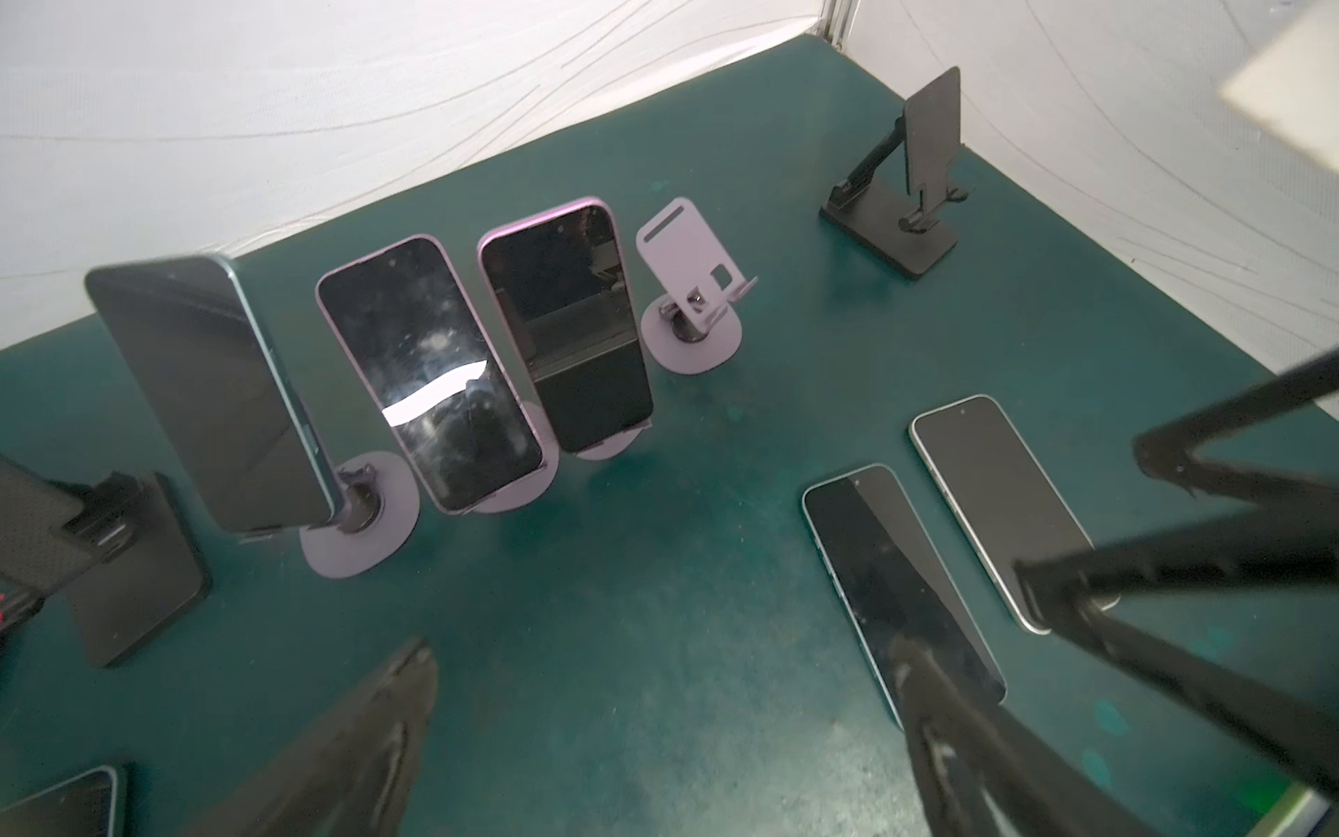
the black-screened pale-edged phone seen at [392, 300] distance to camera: 26.6 cm
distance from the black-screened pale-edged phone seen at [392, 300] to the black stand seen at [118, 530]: 23.0 cm
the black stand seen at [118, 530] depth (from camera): 29.4 cm
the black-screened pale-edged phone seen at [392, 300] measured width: 7.1 cm
